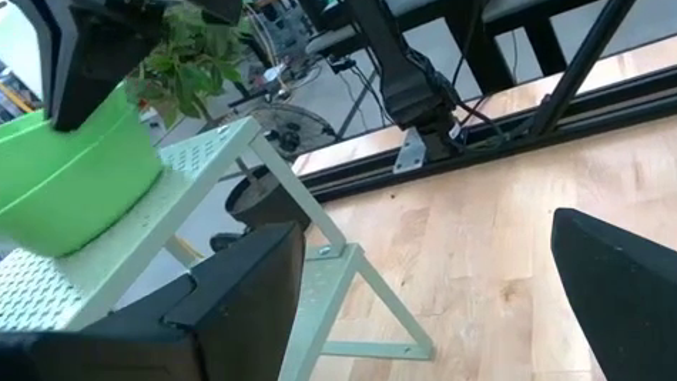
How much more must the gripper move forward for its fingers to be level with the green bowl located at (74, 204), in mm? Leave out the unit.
141
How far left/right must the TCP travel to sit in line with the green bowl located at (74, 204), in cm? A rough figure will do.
left by 19
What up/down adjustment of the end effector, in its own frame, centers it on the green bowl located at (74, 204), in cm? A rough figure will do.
down by 7
